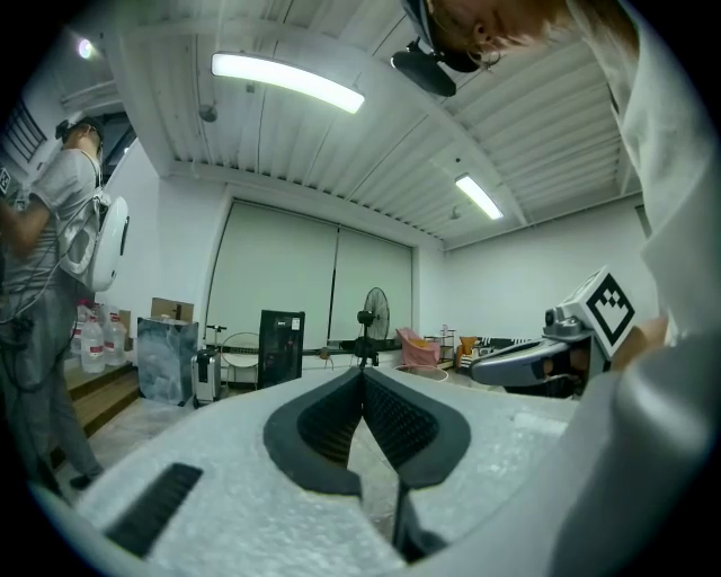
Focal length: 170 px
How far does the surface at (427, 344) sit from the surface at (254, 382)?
2.71 meters.
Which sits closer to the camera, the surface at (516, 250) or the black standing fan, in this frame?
The black standing fan.
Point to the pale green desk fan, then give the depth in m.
The camera can't see the pale green desk fan from here.
